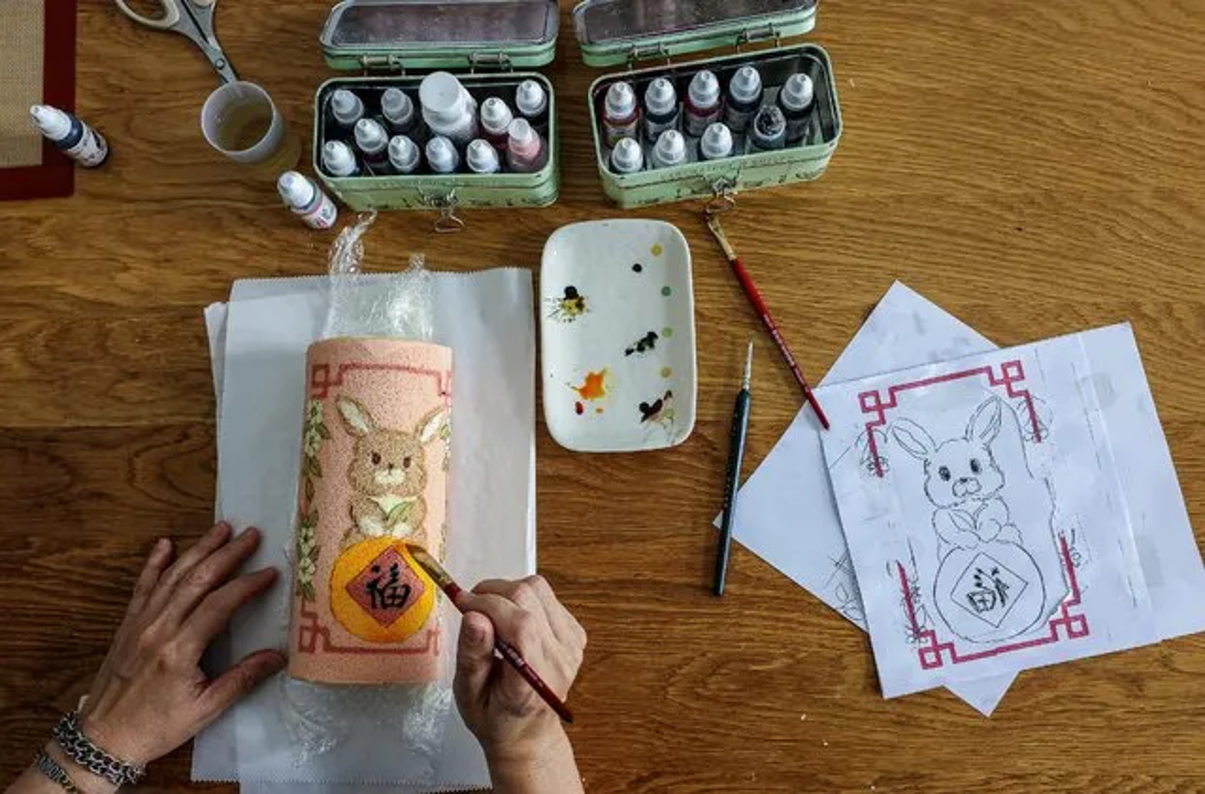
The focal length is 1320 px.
What distance separates the plastic cling wrap seen at (370, 515) from the camera?
86.3 cm

Need depth of the second paintbrush seen at (734, 474) from the camera.
91.9 cm

Find out if the paper with rabbit sketch seen at (983, 517) is farther than 60 cm from the camera
Answer yes or no.
yes

Work out whether pixel (889, 170) or pixel (517, 679) is the more distant one.
pixel (889, 170)

If I'm looking through this camera, how far away is the brush with red handle seen at (764, 314)?
93.5 cm

Does the white plastic cup seen at (249, 129) sit beyond the 60 cm mark from the camera? Answer yes or no.
yes

